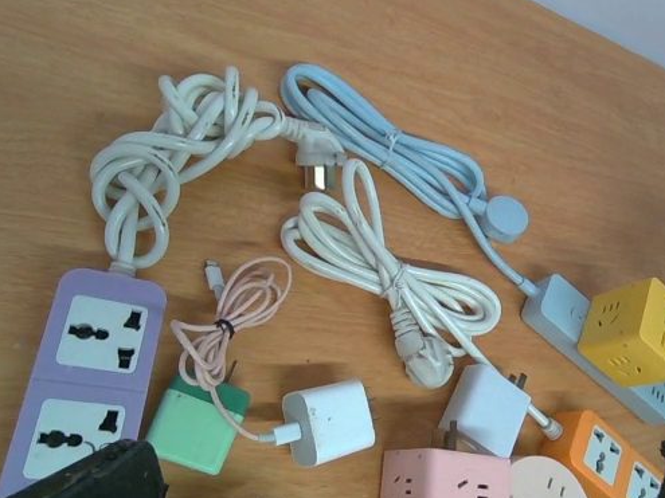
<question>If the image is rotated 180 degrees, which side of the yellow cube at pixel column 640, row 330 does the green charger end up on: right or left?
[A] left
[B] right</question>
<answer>[B]</answer>
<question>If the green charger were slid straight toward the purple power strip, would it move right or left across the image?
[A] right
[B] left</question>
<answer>[B]</answer>
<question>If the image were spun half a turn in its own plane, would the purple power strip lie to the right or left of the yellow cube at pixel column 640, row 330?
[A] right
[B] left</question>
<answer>[A]</answer>
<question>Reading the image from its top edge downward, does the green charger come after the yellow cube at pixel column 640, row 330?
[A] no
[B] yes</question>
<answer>[B]</answer>
